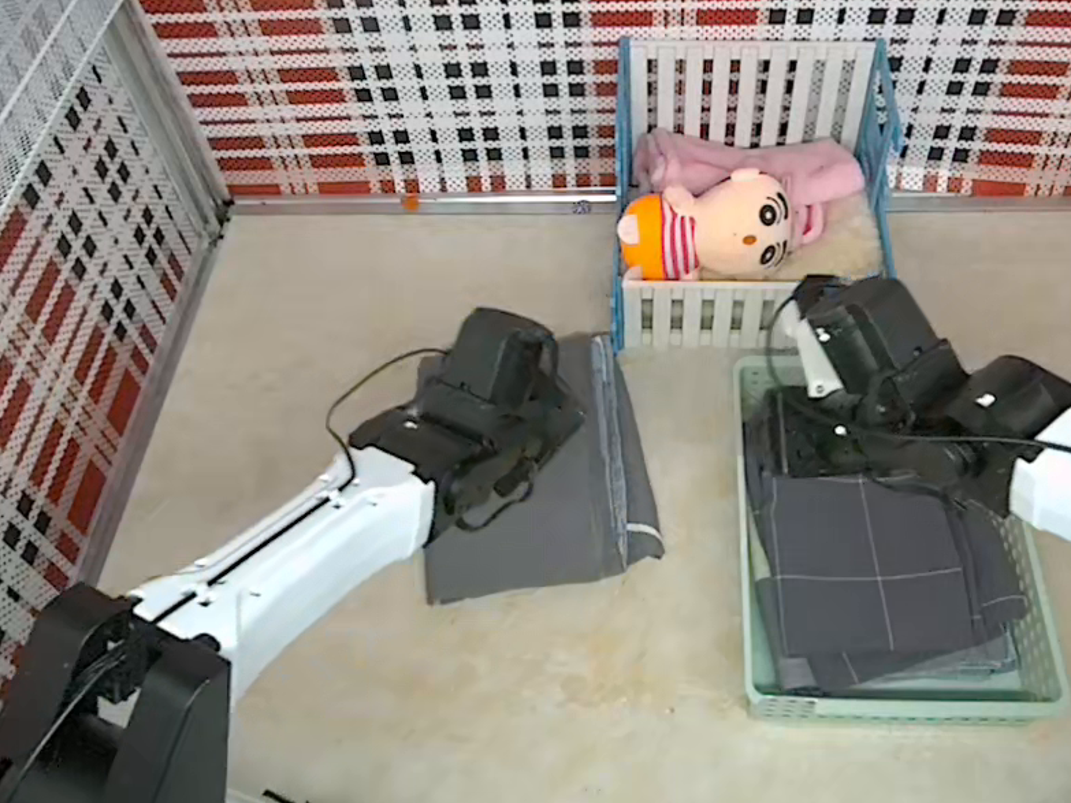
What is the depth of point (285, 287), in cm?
117.3
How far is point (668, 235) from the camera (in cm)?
101.3
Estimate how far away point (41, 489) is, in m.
0.93
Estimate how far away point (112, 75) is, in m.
1.07
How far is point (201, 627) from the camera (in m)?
0.46
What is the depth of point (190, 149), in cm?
117.0
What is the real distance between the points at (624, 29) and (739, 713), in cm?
70.4
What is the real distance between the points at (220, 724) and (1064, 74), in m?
1.07
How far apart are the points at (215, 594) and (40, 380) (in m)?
0.58
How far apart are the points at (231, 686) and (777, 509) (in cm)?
55.5
